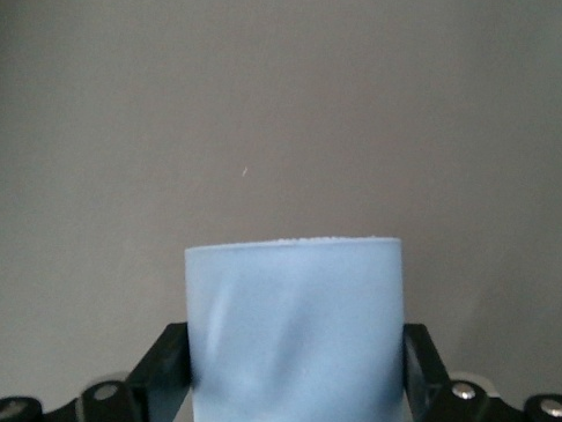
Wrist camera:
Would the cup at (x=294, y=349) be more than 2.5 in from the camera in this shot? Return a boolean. true
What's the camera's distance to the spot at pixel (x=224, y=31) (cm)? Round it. roughly 50 cm
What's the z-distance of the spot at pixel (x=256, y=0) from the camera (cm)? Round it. roughly 49 cm
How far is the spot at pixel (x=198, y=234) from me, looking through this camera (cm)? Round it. roughly 58 cm
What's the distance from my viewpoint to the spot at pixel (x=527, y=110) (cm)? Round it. roughly 51 cm
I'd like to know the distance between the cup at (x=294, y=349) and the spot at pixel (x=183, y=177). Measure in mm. roughly 454 mm
